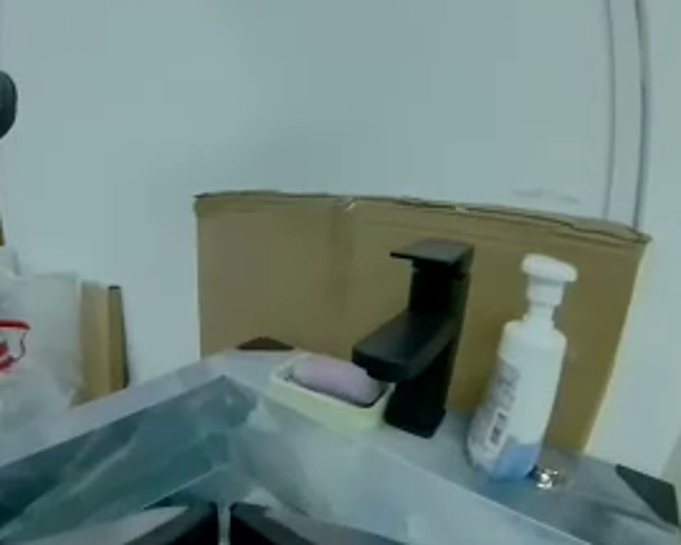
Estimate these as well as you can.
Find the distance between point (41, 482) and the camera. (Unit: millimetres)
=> 233mm
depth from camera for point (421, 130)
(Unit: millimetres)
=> 441mm
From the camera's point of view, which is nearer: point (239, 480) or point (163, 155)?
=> Point (239, 480)
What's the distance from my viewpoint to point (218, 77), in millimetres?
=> 579mm
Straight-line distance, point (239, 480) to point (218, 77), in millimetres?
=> 610mm
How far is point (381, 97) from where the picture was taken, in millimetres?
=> 457mm
